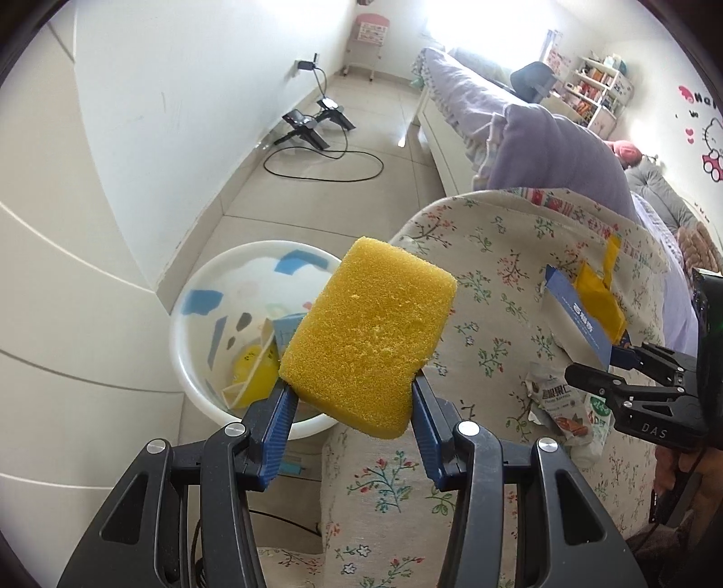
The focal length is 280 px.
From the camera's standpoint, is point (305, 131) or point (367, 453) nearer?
point (367, 453)

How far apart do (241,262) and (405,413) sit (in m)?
0.223

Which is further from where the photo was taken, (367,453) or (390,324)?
(367,453)

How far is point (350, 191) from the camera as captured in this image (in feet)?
2.806

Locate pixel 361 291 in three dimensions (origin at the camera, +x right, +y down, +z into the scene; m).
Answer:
(0.003, -0.005, 0.115)

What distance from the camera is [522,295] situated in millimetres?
293

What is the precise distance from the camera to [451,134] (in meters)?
0.850

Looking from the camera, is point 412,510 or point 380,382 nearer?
point 380,382

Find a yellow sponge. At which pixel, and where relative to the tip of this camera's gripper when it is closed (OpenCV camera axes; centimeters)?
[368,335], offset (0.6, -2.3, -2.2)

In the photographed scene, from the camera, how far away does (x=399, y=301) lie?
113 millimetres

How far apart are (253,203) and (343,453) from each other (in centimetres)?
72.7

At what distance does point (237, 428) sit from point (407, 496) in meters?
0.145

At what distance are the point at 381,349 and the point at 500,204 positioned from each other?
0.290m

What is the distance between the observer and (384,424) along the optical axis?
0.099m

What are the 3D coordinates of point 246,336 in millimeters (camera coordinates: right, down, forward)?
(-147, 44, 360)

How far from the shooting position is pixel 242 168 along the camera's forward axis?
28.47 inches

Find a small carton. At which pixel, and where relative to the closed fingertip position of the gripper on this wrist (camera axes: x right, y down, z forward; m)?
(283,330), offset (-0.082, -0.004, 0.188)

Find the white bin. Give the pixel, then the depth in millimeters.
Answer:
[194,385], 180 millimeters

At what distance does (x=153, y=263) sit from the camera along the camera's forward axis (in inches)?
16.57

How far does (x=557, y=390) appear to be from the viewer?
215 millimetres
